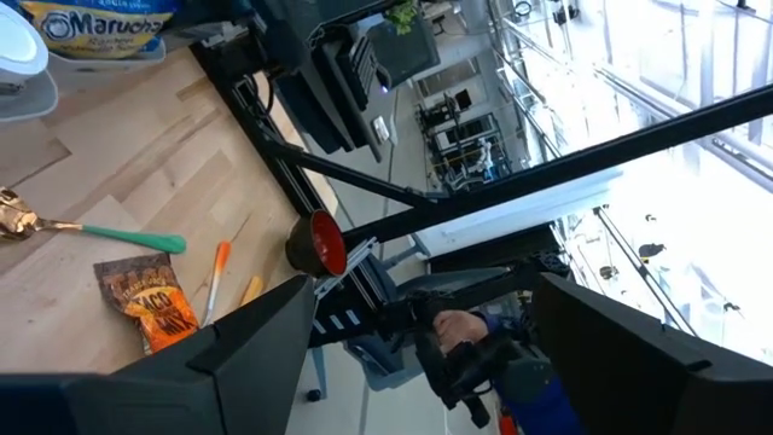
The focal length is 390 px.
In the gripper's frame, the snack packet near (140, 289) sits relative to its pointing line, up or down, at 128mm down.
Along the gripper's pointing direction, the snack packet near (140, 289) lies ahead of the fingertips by 221mm.
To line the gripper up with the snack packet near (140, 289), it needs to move 244mm left.
